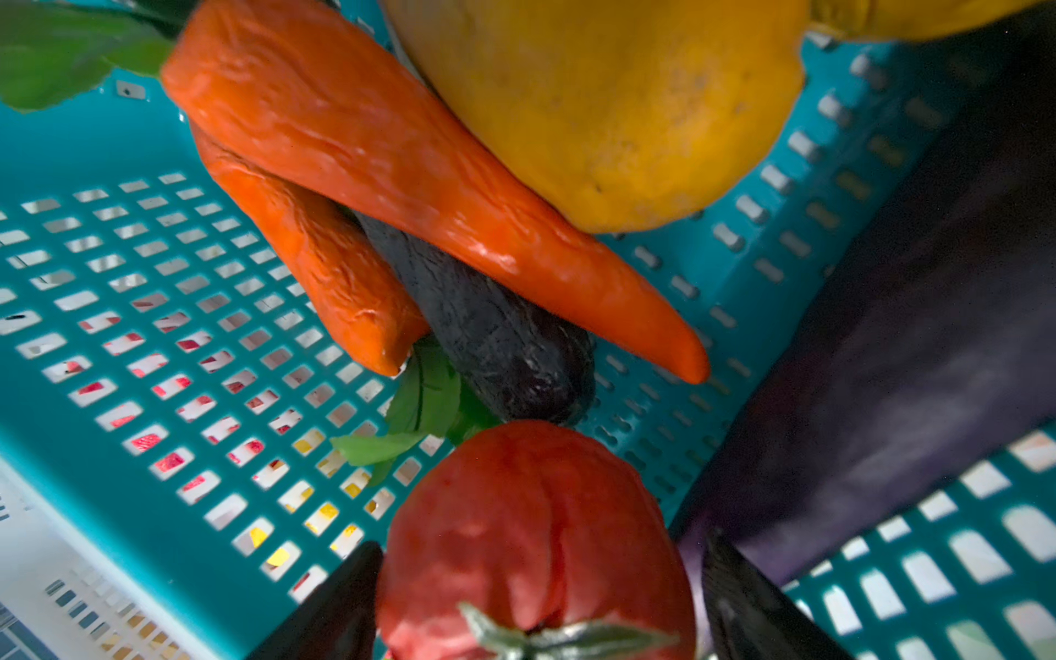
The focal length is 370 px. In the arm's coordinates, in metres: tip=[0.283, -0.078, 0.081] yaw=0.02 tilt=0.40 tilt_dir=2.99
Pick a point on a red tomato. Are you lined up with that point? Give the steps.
Red tomato: pixel (531, 491)
Spot straight below the gripper: (596, 411)
Gap right in the picture ≈ 0.003 m
Gap up in the picture ≈ 0.026 m, ignoring height (the point only appears below the landing spot because of the viewpoint)
Picture right, in the arm's axes = (cos(yaw), sin(yaw)) = (cos(0.02), sin(0.02)) = (1.000, 0.020)
Picture up, in the arm's axes = (-sin(yaw), cos(yaw)) = (-0.020, 1.000)
Move = gap right × picture right + gap up × picture up = 0.003 × (1.000, 0.020) + 0.026 × (-0.020, 1.000) = (0.002, 0.026) m
New position = tip + move = (0.283, -0.078) + (0.002, 0.026) = (0.285, -0.052) m
Distance to move = √(0.002² + 0.026²) = 0.026 m
Lined up (within 0.02 m)? 0.026 ≥ 0.02, so no
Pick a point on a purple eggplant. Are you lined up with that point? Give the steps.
Purple eggplant: pixel (886, 342)
Spot straight below the gripper: (596, 411)
Gap right in the picture ≈ 0.066 m
Gap up in the picture ≈ 0.055 m
Picture right, in the arm's axes = (cos(yaw), sin(yaw)) = (cos(0.02), sin(0.02)) = (1.000, 0.020)
Picture up, in the arm's axes = (-sin(yaw), cos(yaw)) = (-0.020, 1.000)
Move = gap right × picture right + gap up × picture up = 0.066 × (1.000, 0.020) + 0.055 × (-0.020, 1.000) = (0.065, 0.056) m
New position = tip + move = (0.283, -0.078) + (0.065, 0.056) = (0.348, -0.022) m
Distance to move = √(0.065² + 0.056²) = 0.086 m
Lined up (within 0.02 m)? 0.086 ≥ 0.02, so no
